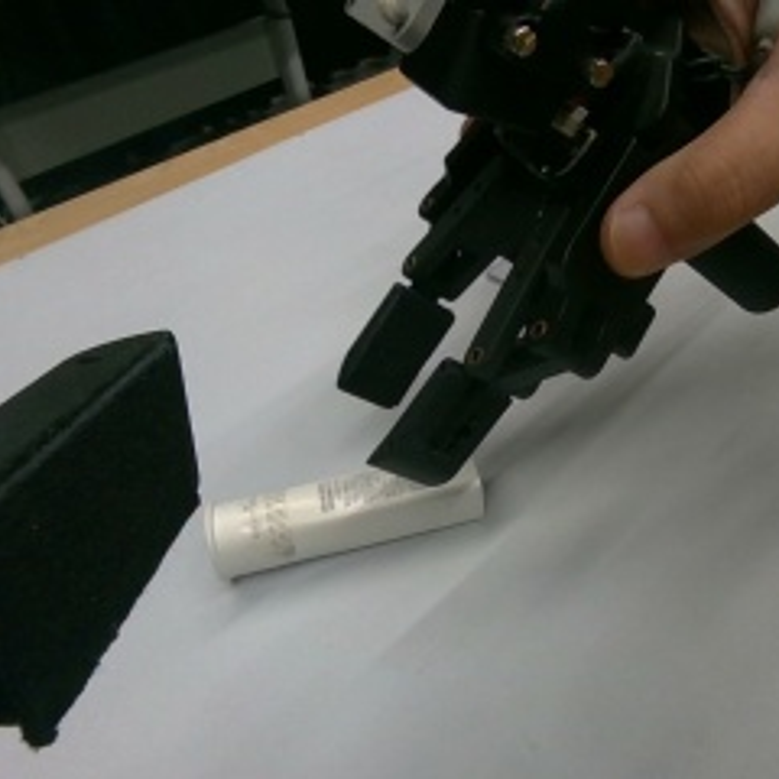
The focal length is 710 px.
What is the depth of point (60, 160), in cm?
157.2
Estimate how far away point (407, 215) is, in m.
0.41
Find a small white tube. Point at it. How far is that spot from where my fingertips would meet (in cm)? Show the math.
Where the fingertips would meet: pixel (540, 402), depth ≈ 11.2 cm
Small white tube: pixel (303, 524), depth ≈ 22.4 cm
Ahead = object depth − fingertip depth = 22.4 − 11.2 = 11.2 cm
Right of the fingertips ≈ -6.5 cm
Down from the fingertips ≈ 4.1 cm
Distance = √(ahead² + right² + down²) = √(11.2² + (-6.5)² + 4.1²) = 13.6 cm
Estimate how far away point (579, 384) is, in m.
0.29
